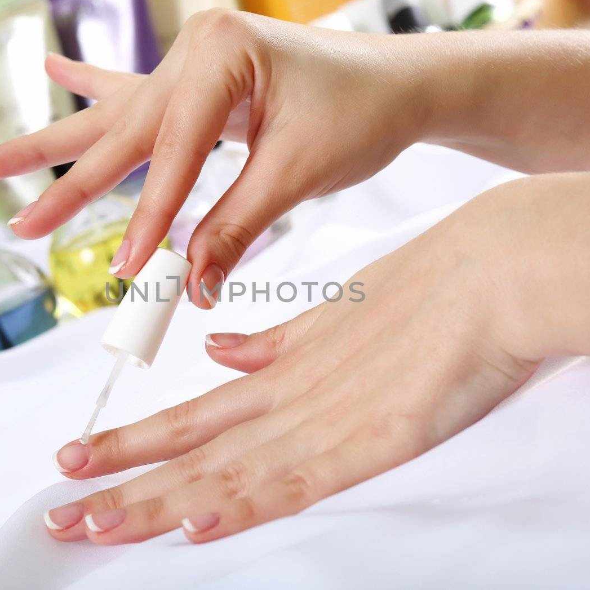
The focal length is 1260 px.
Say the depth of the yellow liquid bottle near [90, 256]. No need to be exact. 533 mm
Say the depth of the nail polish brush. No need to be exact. 367 mm
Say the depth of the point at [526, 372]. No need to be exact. 342 mm
